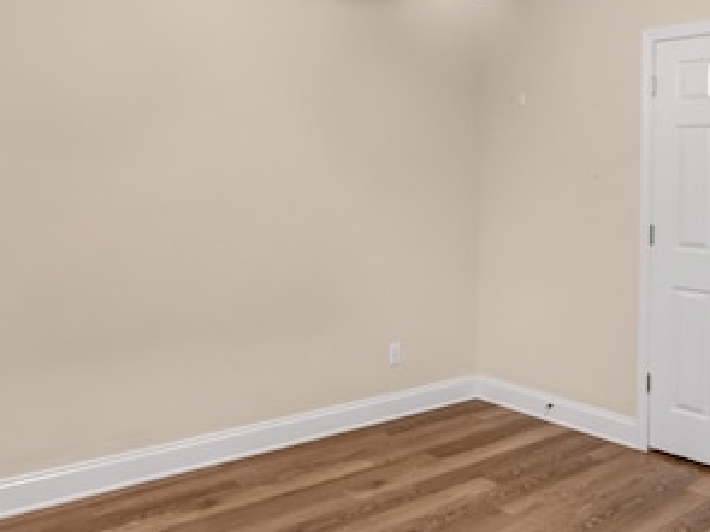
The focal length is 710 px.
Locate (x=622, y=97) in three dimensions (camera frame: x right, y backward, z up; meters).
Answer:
(1.46, -3.70, 0.92)

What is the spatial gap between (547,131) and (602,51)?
1.83 feet

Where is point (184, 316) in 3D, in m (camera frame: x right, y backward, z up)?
(-0.79, -3.40, -0.22)

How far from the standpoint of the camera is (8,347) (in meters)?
2.95

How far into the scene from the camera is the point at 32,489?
3061 mm

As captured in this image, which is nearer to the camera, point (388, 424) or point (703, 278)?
point (703, 278)

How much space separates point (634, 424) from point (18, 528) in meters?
2.89

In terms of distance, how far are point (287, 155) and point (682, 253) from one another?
2.08 m

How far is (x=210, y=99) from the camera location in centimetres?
335

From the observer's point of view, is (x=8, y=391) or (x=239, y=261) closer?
(x=8, y=391)

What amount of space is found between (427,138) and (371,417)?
1.66 metres

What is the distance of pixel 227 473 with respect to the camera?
347 centimetres

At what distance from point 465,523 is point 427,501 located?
0.24m

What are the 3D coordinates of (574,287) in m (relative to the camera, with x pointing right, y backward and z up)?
(1.26, -4.05, -0.11)

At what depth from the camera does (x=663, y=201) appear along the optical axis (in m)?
3.59

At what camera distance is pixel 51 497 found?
10.2 feet

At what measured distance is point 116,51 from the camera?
305 cm

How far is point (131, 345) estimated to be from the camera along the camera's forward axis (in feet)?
10.7

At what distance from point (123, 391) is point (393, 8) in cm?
249

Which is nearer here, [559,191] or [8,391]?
[8,391]

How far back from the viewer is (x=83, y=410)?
317 centimetres
